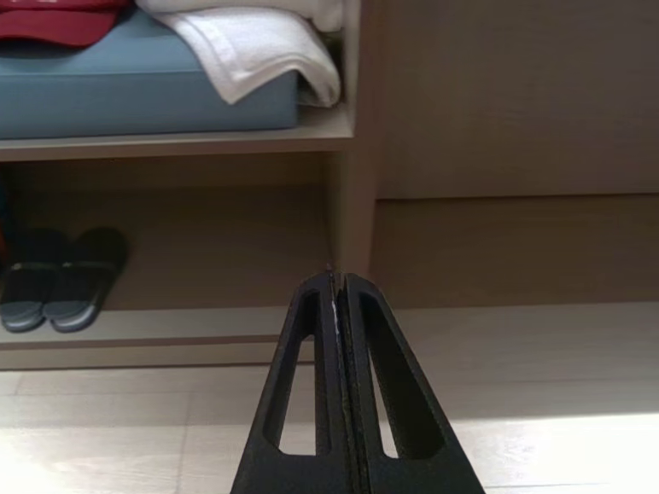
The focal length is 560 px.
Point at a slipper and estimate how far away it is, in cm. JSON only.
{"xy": [94, 263], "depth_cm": 104.5}
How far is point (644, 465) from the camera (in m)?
0.831
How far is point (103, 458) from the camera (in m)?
0.861
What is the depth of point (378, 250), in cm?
119.2
